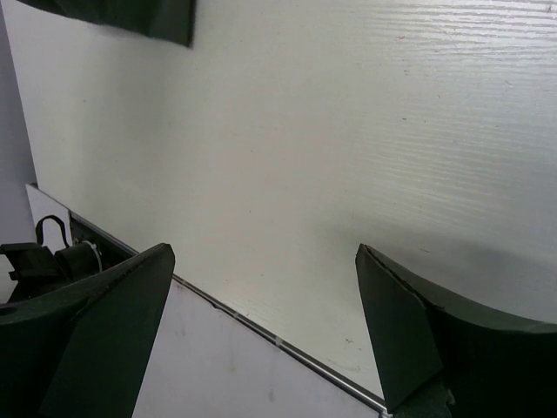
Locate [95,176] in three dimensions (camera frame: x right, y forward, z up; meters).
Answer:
(-0.291, 0.537, 0.060)

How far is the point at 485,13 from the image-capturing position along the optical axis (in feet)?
0.636

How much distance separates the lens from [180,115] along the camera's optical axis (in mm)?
374

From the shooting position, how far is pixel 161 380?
1.928 ft

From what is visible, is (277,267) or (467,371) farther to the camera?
(277,267)

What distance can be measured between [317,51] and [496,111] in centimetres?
13.3

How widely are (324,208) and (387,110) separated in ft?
0.312

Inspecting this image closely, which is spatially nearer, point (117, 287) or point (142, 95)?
point (117, 287)

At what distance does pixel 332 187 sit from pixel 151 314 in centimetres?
19.3

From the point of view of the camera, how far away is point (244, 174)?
34.1 cm

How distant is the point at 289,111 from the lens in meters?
0.290

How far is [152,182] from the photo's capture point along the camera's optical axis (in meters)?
0.443

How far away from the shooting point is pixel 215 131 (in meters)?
0.348

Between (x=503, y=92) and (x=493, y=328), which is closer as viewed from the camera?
(x=493, y=328)

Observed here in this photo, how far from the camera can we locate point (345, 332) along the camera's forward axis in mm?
316

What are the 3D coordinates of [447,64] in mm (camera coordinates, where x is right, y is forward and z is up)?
(106, 211, 94)

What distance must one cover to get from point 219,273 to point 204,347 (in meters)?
0.132
